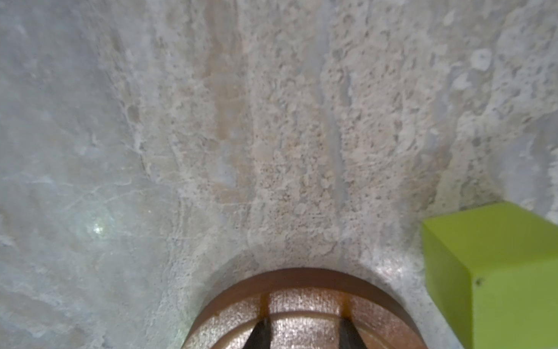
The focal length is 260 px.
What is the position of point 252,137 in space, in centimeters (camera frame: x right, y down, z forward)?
(-0.9, -1.1, 8.9)

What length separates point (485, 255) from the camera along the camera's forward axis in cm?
6.4

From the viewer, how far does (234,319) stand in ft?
0.308

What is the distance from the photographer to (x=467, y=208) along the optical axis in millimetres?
86

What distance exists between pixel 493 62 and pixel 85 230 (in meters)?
0.152

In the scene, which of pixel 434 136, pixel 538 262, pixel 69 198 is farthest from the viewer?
pixel 69 198

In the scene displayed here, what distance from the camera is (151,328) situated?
0.113 meters

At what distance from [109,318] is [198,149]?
8.3cm

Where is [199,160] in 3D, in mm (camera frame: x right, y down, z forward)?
(-27, -4, 93)

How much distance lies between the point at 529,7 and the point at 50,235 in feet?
0.585

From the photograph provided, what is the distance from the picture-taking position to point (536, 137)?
7.8cm

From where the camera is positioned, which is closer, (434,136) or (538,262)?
(538,262)

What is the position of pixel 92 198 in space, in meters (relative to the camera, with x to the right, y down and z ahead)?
(-0.068, 0.008, 0.101)

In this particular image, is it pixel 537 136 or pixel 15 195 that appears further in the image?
pixel 15 195

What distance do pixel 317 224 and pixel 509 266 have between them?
0.056 metres

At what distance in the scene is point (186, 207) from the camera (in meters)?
0.098

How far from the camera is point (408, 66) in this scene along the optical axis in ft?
0.255

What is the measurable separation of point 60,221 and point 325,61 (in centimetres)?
11.2

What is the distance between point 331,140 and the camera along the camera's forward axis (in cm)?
8.6

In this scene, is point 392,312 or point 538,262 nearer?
point 538,262

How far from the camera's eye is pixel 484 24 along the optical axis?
2.86 inches

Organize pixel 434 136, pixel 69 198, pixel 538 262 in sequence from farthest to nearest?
pixel 69 198, pixel 434 136, pixel 538 262
